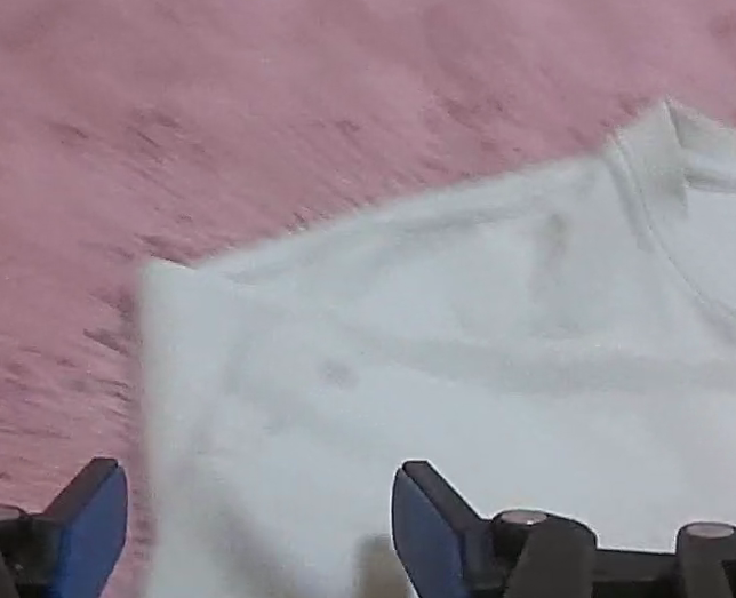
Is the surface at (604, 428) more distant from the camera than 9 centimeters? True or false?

true

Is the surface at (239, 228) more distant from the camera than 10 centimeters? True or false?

true

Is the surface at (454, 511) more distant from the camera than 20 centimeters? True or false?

false

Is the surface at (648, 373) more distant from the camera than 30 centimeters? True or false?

false

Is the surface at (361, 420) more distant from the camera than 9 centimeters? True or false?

true

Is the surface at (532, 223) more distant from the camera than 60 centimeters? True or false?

false

